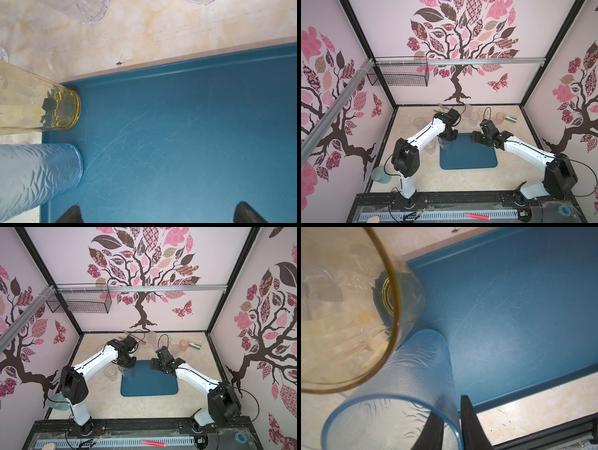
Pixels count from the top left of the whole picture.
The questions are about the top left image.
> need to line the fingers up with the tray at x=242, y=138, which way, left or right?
Right, I think.
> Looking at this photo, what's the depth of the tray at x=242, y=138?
Somewhere near 0.19 m.
